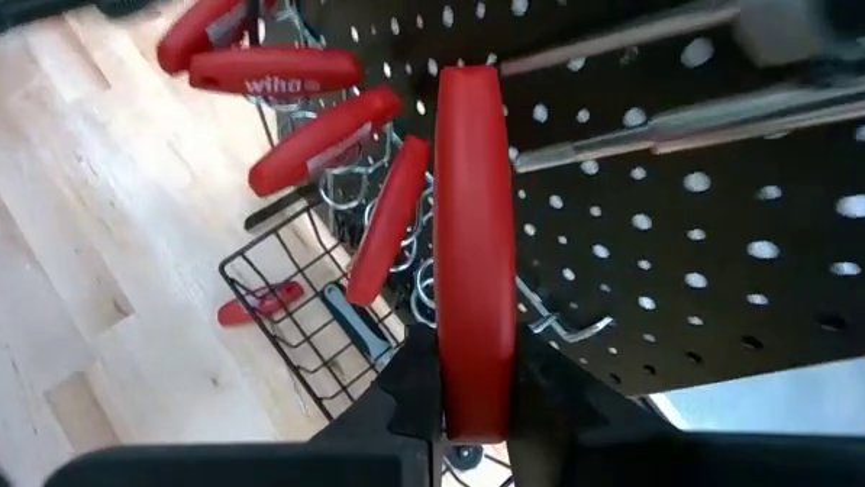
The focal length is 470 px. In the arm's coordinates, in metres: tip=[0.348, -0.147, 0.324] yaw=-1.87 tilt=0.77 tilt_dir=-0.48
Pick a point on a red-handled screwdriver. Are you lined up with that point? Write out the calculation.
Red-handled screwdriver: at (473, 218)
Where the gripper would land, going straight down: (469, 342)
Gap right in the picture ≈ -0.006 m
Gap up in the picture ≈ 0.016 m
Picture right, in the arm's axes = (cos(yaw), sin(yaw)) = (cos(-1.87), sin(-1.87)) = (-0.295, -0.956)
Picture up, in the arm's axes = (-sin(yaw), cos(yaw)) = (0.956, -0.295)
Move = gap right × picture right + gap up × picture up = -0.006 × (-0.295, -0.956) + 0.016 × (0.956, -0.295) = (0.017, 0.001) m
Goal = tip + move = (0.348, -0.147) + (0.017, 0.001) = (0.365, -0.146) m
Length of the move = √(0.017² + 0.001²) = 0.017 m
Lined up (within 0.02 m)? 0.017 < 0.02, so yes
